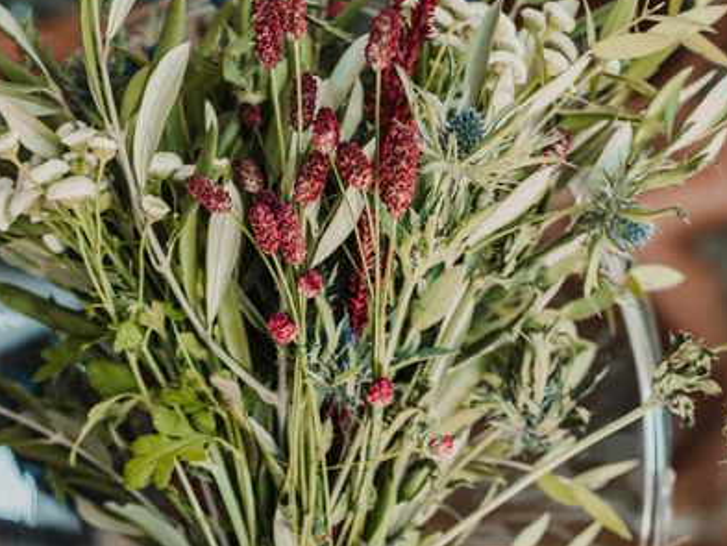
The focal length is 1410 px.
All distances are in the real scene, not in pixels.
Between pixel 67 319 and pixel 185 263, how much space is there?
7 centimetres

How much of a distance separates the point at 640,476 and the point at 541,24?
0.67 ft

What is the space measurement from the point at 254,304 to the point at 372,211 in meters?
0.08

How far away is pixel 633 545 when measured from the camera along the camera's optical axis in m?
0.59

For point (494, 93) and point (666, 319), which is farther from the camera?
point (666, 319)

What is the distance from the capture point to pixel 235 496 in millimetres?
523

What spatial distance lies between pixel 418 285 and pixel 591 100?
11cm

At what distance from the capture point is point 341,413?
50cm

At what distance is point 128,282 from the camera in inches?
19.3

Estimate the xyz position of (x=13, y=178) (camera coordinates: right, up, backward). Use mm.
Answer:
(-130, 35, -521)

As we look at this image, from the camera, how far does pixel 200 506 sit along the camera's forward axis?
55 centimetres

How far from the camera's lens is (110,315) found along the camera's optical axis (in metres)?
0.48

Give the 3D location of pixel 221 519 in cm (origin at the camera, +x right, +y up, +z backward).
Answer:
(-5, -9, -53)

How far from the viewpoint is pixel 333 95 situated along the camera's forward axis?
48 centimetres

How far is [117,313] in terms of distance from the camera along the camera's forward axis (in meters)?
0.48

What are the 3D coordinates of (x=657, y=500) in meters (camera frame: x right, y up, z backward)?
(0.12, -0.09, -0.59)

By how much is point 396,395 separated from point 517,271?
0.07 m

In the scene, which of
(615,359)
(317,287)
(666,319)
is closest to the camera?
(317,287)

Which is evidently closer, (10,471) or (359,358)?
(359,358)

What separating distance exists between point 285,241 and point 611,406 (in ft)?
0.65

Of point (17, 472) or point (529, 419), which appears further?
point (17, 472)

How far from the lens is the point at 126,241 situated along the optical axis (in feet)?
1.62

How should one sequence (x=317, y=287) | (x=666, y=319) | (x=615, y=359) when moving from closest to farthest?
(x=317, y=287) → (x=615, y=359) → (x=666, y=319)
